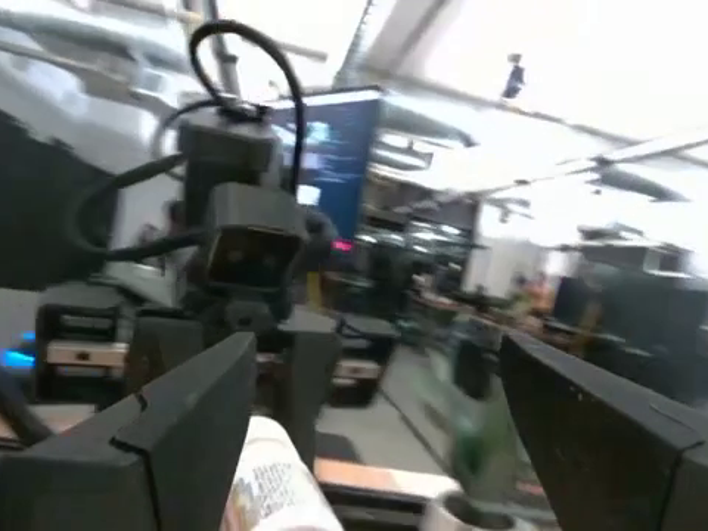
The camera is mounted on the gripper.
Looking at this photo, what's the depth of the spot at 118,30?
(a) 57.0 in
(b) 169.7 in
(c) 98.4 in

b

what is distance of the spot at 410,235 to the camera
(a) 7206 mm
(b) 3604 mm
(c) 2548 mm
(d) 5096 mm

d

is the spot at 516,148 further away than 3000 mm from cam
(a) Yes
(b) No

a

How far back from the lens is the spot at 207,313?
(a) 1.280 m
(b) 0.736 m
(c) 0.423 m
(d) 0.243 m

d

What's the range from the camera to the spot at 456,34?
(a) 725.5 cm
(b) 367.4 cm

b

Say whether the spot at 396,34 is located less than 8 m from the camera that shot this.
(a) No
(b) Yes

b

